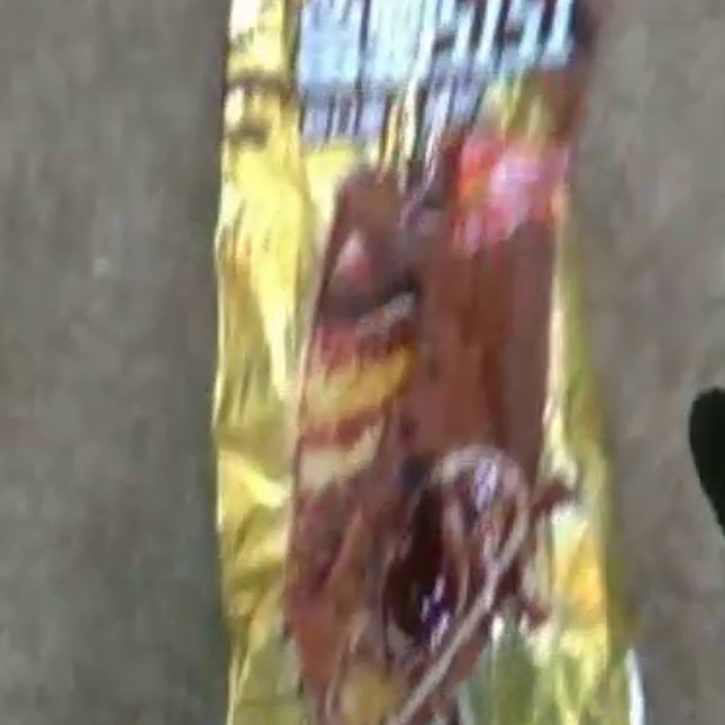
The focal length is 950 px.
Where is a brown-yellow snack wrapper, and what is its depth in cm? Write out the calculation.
Pixel: (418, 416)
Edges: (214, 379), (595, 379)
Size in the image = 595 - 214 = 381 px
Physical size ≈ 7.0 cm
Distance from the camera = focal length * physical size / size in the image = 950 * 7.0 / 381 = 17.5 cm
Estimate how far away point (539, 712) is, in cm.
15.5
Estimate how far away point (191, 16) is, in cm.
20.9
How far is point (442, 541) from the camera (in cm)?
16.2
